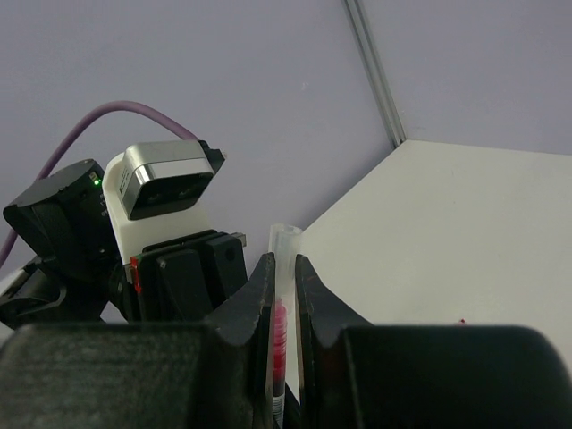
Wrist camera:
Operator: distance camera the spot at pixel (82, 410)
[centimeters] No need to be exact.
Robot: 3 centimeters
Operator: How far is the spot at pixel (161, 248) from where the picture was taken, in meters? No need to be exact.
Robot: 0.20 meters
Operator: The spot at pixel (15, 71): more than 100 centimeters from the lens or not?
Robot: no
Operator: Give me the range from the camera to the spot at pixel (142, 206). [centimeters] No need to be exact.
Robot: 18 centimeters
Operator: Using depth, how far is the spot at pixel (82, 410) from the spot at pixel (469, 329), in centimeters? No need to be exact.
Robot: 4 centimeters
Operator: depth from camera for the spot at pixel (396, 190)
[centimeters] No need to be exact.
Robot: 80 centimeters
